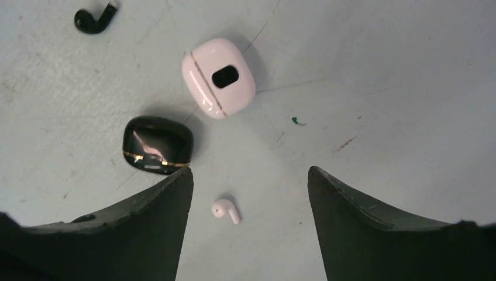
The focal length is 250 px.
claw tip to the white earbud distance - 84mm
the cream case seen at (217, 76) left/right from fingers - 21mm left
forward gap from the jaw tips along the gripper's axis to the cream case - 63mm
